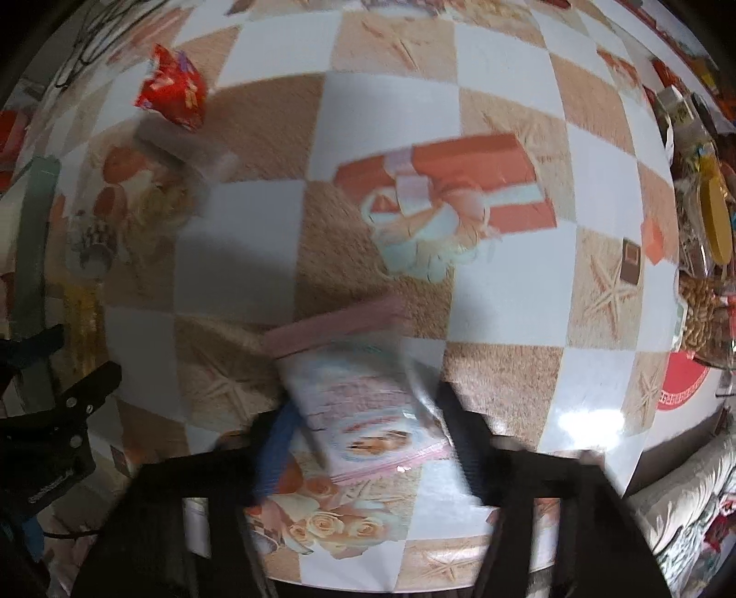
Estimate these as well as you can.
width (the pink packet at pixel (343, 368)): 4.6 centimetres
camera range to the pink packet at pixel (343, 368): 10.8 centimetres
